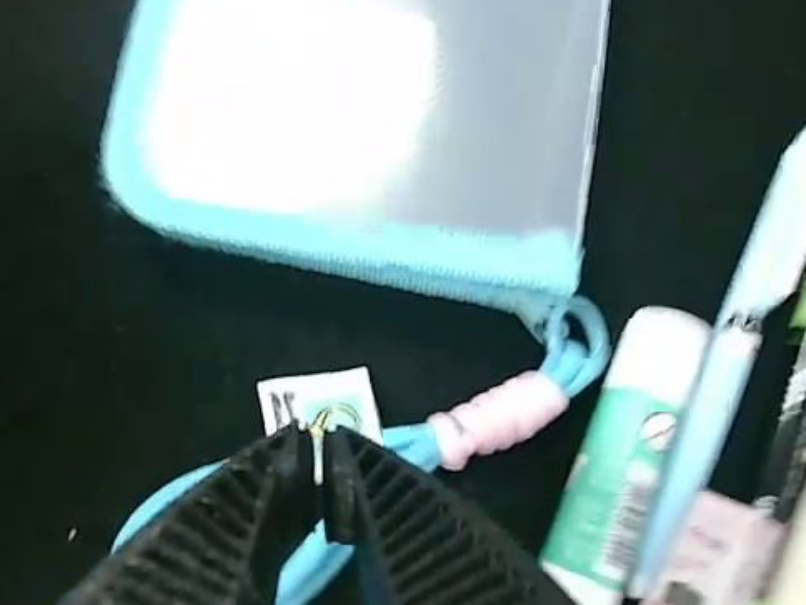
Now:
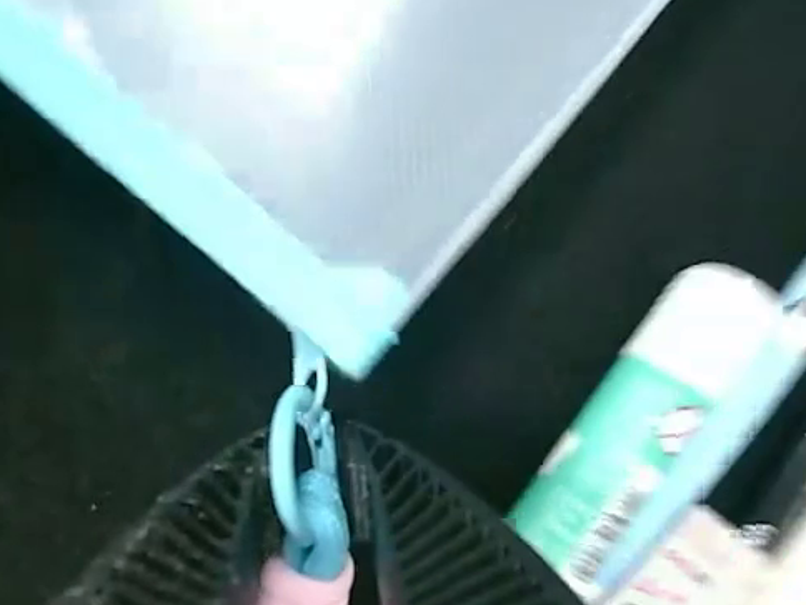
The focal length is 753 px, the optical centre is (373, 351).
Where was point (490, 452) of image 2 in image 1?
[528, 488]
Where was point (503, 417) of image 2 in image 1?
[531, 458]
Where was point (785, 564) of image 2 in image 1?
[793, 524]
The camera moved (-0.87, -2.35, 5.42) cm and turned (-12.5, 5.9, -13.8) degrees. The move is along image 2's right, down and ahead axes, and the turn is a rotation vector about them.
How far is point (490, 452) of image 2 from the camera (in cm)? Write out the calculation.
In image 1: (528, 488)
Lens distortion: small
Corrected for the turn = (528, 488) rotated by (12.5, -5.9, 13.8) degrees = (430, 346)
Shift in y = 346 - 452 = -106 px
Pixels from centre = 346 - 351 = -5 px
Depth = (focal length × move down - pixels from centre × move ahead) / shift = (753 × (-2.35) - (-5) × 5.42) / (-106) = (-1769.55 - (-27.1)) / (-106) = -1742.45 / (-106) = 16.4 cm
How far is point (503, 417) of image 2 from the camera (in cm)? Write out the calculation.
In image 1: (531, 458)
Lens distortion: small
Corrected for the turn = (531, 458) rotated by (12.5, -5.9, 13.8) degrees = (441, 318)
Shift in y = 318 - 417 = -99 px
Pixels from centre = 318 - 351 = -33 px
Depth = (focal length × move down - pixels from centre × move ahead) / shift = (753 × (-2.35) - (-33) × 5.42) / (-99) = (-1769.55 - (-178.86)) / (-99) = -1590.69 / (-99) = 16.1 cm
